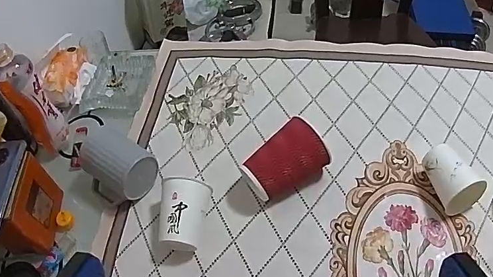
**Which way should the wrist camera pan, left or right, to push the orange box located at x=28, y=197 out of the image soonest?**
Right

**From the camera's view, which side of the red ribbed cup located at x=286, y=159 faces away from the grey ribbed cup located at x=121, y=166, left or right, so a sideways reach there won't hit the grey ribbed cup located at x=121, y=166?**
Right

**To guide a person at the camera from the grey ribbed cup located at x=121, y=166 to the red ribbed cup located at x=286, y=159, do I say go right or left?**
Right

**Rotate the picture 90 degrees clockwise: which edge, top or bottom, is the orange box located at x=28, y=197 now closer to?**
Top

